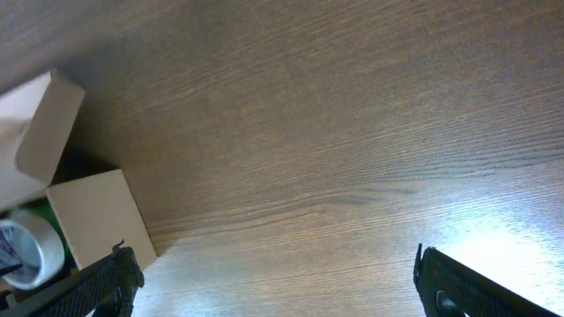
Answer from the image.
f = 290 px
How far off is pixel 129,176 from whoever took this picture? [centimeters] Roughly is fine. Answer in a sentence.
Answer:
From the lens, pixel 129,176 is about 38 cm away.
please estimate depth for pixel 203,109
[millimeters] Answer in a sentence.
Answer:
The camera sees pixel 203,109 at a depth of 342 mm.
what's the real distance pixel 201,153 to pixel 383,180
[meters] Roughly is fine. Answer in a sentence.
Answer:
The direct distance between pixel 201,153 and pixel 383,180 works out to 0.22 m.
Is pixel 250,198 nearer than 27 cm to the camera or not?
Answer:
No
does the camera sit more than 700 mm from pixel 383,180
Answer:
No
